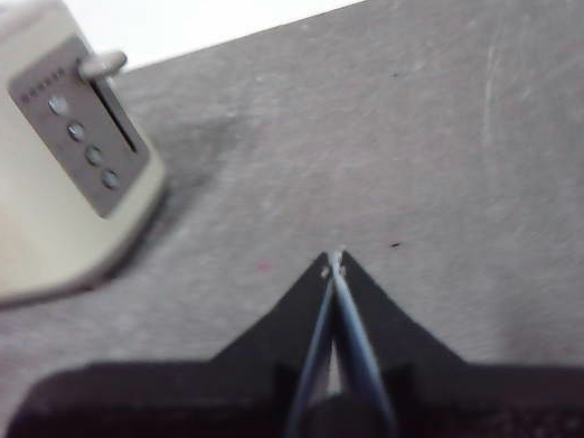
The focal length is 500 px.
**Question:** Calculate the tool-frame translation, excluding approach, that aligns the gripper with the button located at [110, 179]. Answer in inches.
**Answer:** left: 6.4 inches; down: 2.7 inches

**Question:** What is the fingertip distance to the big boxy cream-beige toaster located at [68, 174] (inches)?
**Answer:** 10.8 inches

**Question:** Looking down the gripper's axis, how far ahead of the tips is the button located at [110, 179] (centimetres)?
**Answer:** 23.3 centimetres

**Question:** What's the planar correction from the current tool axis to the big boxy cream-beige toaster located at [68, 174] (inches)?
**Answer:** left: 6.9 inches; down: 2.1 inches

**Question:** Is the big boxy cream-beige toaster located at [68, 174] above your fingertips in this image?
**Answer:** yes

